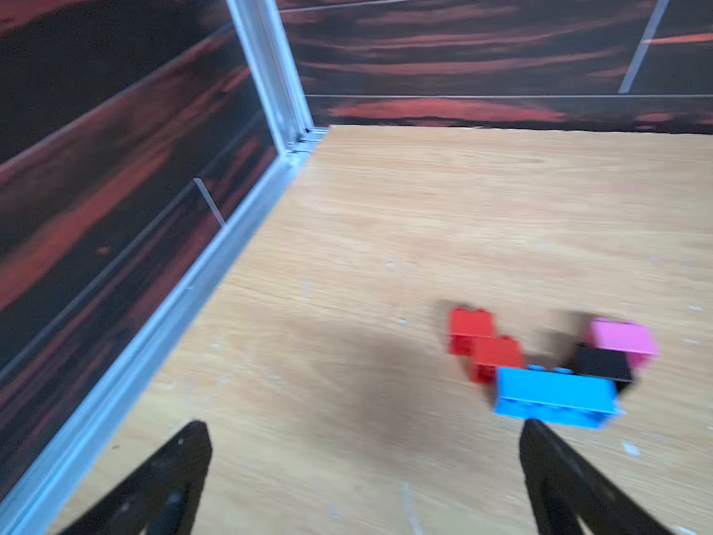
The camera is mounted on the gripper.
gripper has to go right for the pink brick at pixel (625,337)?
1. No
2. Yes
2
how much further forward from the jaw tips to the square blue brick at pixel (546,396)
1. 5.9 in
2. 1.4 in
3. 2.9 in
3
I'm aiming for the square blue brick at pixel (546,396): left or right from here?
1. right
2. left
1
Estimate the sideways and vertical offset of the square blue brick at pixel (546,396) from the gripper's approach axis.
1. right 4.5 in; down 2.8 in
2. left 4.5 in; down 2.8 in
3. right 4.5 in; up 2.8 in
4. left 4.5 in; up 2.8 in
1
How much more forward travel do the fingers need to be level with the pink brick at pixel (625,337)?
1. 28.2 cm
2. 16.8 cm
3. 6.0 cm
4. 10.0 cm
4
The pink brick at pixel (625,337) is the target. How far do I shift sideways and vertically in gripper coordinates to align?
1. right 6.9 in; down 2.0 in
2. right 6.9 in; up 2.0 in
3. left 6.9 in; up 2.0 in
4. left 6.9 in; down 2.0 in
1
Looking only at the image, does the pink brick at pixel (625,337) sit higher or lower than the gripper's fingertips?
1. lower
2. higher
2
